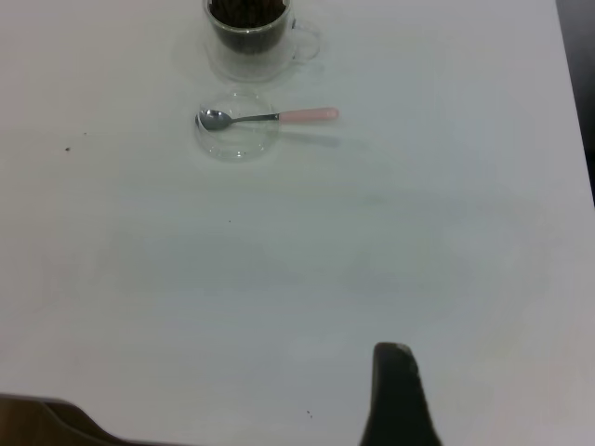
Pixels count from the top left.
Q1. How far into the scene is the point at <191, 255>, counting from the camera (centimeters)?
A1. It's roughly 51 cm from the lens.

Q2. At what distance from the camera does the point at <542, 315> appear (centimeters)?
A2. The camera is 49 cm from the point at <542, 315>.

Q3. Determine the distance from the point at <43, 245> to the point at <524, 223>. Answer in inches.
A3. Close to 17 in.

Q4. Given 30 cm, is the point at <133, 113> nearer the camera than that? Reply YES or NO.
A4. NO.

